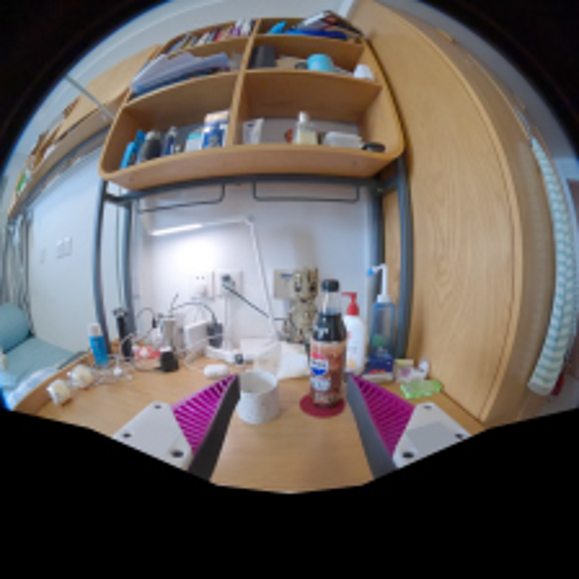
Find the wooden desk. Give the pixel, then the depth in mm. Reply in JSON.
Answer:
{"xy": [290, 453], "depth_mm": 267}

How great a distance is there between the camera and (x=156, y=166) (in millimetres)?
414

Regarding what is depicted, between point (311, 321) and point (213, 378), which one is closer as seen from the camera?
point (213, 378)

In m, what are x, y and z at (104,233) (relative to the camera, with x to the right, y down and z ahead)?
(-0.706, -0.206, 0.610)

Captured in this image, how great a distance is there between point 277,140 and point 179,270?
1.831 ft

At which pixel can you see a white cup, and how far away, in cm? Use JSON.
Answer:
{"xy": [259, 396], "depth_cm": 32.9}

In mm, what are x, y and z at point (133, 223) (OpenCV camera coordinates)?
(-584, -239, 657)

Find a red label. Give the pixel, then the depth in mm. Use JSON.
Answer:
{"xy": [326, 363], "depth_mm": 364}

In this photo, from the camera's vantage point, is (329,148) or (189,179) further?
(189,179)

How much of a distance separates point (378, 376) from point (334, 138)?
55.4 cm

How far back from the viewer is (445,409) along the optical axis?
0.304 m

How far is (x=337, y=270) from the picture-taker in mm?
735

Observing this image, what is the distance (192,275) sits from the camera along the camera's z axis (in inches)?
27.55

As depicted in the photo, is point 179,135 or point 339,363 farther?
point 179,135

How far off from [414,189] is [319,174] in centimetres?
26.6

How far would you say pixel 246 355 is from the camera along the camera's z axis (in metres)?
0.595

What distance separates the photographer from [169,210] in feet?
2.199

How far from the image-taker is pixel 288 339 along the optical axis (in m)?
0.623

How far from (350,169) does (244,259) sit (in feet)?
1.386

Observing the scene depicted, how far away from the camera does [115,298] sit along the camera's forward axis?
0.656 meters
